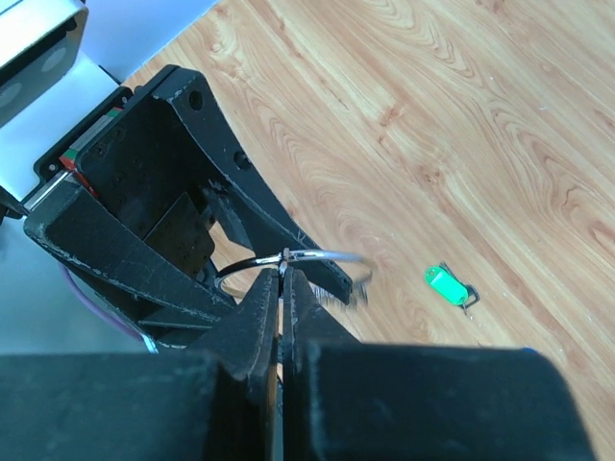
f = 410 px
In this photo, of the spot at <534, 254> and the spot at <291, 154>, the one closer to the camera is the spot at <534, 254>.
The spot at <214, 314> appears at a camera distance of 16.0 cm.
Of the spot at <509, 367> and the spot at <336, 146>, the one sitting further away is the spot at <336, 146>.
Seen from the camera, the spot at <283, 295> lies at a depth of 11.6 cm.
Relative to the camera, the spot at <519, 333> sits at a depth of 42.3 cm.
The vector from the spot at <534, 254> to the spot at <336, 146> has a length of 24.6 cm.
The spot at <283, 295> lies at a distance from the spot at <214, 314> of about 5.6 cm.
